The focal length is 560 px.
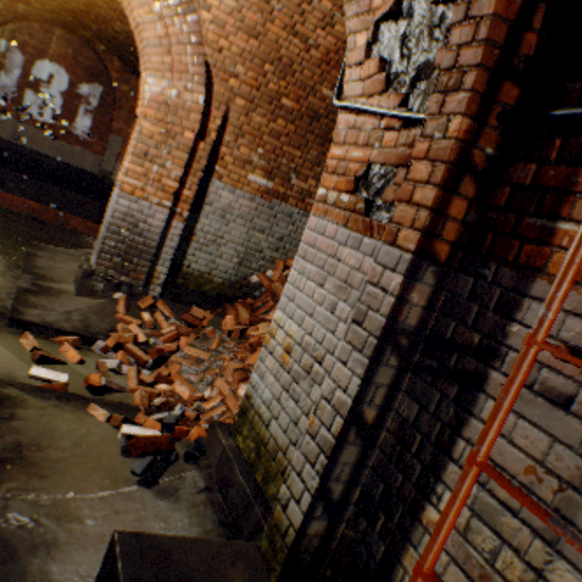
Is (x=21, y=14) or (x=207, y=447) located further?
(x=21, y=14)

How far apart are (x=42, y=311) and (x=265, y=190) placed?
3410 millimetres

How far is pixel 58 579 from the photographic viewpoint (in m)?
2.73

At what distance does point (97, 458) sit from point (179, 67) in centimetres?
513

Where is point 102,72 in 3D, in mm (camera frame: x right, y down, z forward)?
(-6465, -7486, 20675)

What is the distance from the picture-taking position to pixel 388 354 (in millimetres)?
2269

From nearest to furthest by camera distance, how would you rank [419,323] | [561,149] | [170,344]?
[561,149] → [419,323] → [170,344]

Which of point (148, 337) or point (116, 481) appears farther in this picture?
point (148, 337)

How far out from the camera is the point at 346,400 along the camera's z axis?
232 cm

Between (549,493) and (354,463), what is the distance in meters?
0.92

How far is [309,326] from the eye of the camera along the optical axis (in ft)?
10.8

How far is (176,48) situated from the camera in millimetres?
7169

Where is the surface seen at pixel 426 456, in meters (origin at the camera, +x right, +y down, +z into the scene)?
(0.53, 0.65, 2.10)

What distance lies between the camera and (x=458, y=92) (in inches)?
85.4

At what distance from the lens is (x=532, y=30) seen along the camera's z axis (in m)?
2.11

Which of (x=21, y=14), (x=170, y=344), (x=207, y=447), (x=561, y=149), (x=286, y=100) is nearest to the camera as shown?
(x=561, y=149)

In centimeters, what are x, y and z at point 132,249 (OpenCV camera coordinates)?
(-206, -51, 760)

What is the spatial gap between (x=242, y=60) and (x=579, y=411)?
6.81 meters

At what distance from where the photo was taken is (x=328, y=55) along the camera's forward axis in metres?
7.38

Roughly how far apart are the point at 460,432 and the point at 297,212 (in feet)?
22.2

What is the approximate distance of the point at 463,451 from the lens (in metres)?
1.95

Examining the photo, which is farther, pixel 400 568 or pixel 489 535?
pixel 400 568

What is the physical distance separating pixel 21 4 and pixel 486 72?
63.7ft
